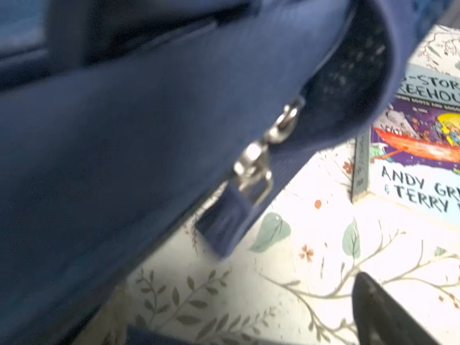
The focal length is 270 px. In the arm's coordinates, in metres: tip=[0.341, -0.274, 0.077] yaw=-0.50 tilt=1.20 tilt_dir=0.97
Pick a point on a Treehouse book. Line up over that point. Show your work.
Treehouse book: pixel (456, 186)
Where the gripper would land: (208, 317)
Error right in the image: about 0.182 m
Error up in the image: about 0.084 m
Image right, in the arm's axes = (cos(yaw), sin(yaw)) = (cos(-0.50), sin(-0.50)) = (0.878, -0.479)
Image up, in the arm's axes = (-sin(yaw), cos(yaw)) = (0.479, 0.878)
Move = error right * image right + error up * image up = 0.182 * (0.878, -0.479) + 0.084 * (0.479, 0.878) = (0.200, -0.013) m
New position = tip + move = (0.341, -0.274) + (0.200, -0.013) = (0.541, -0.287) m
Length of the move = sqrt(0.200^2 + (-0.013)^2) = 0.200 m
Lined up already (within 0.02 m)? 0.200 >= 0.02, so no
